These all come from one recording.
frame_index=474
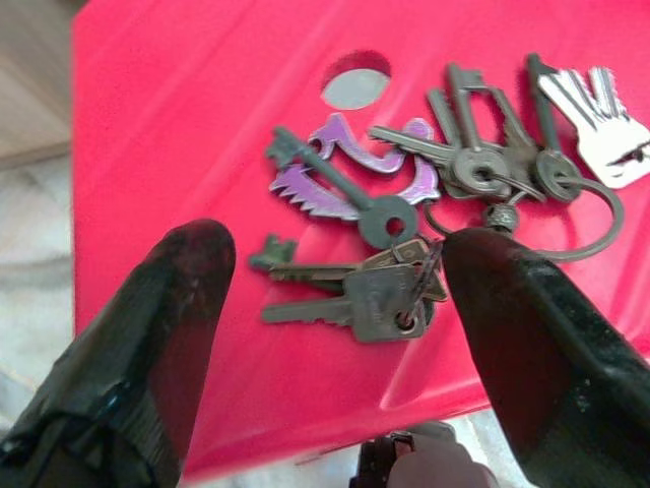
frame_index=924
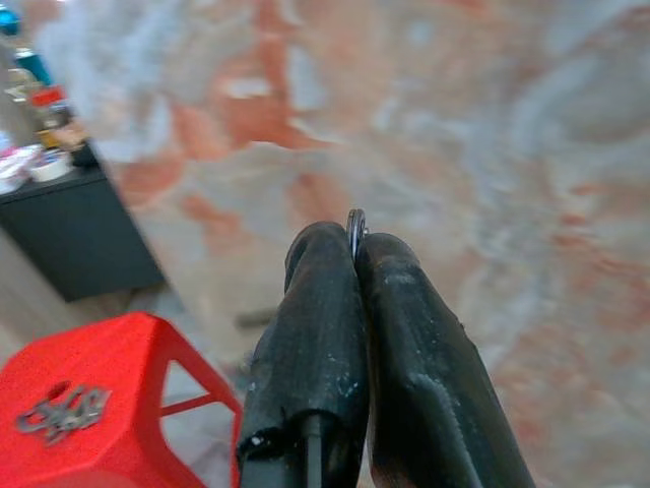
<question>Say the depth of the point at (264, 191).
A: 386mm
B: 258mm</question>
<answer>B</answer>
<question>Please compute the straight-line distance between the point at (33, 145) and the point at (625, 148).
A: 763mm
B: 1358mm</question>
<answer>B</answer>
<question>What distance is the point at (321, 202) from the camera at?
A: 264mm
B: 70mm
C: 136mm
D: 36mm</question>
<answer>A</answer>
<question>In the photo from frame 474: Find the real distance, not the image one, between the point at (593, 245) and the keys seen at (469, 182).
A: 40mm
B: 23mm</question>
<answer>A</answer>
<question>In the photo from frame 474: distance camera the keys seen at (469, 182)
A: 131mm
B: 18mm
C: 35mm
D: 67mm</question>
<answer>A</answer>
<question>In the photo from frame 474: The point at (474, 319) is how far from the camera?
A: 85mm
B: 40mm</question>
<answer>A</answer>
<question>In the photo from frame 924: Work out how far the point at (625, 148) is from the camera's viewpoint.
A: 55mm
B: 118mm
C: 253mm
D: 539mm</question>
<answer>C</answer>
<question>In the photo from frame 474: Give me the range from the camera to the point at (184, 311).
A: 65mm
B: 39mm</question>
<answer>A</answer>
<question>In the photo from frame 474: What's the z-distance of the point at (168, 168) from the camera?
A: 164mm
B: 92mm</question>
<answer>A</answer>
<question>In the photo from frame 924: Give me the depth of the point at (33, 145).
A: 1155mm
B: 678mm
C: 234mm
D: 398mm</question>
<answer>A</answer>
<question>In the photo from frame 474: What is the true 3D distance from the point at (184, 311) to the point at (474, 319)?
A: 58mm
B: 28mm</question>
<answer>A</answer>
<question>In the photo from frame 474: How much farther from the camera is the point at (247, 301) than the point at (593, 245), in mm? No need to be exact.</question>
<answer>22mm.</answer>
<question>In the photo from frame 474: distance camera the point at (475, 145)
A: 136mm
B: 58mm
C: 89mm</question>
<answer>A</answer>
